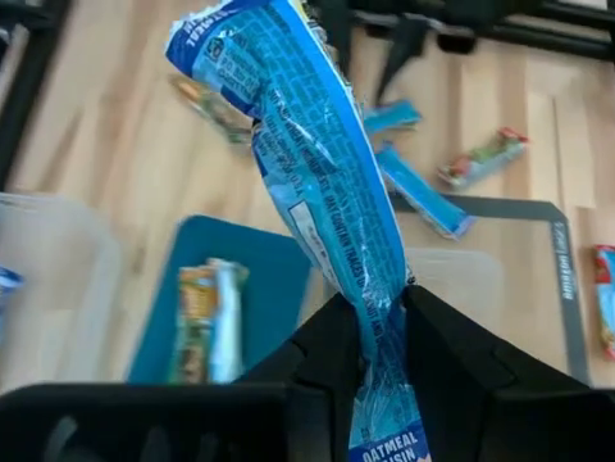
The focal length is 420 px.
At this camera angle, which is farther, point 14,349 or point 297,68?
point 14,349

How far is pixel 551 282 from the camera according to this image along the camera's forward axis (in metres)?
0.46

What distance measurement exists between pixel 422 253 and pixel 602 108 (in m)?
0.35

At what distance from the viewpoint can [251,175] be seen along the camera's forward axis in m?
0.48

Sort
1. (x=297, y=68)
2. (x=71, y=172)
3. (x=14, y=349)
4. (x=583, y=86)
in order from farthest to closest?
(x=583, y=86) → (x=71, y=172) → (x=14, y=349) → (x=297, y=68)

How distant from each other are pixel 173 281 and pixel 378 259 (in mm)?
337

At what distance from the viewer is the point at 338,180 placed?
0.09 meters

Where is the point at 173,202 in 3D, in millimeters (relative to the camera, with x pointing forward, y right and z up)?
(464, -143, 31)

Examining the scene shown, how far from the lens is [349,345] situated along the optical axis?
76mm

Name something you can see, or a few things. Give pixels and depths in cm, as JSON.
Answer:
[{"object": "long crinkled wrapped bar", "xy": [324, 204], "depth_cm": 8.9}, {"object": "blue bar", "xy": [318, 180], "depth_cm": 8.9}]

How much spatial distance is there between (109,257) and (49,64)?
252 millimetres

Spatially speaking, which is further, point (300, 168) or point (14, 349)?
point (14, 349)

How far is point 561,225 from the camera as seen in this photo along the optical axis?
1.587 ft

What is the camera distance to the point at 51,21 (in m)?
0.51

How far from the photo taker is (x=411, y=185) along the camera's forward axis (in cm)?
45.9

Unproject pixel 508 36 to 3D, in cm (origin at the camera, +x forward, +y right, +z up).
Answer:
(55.7, 28.2, 27.3)

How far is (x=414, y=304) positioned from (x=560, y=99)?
59.0 centimetres

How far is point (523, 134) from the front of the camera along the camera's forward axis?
52.0cm
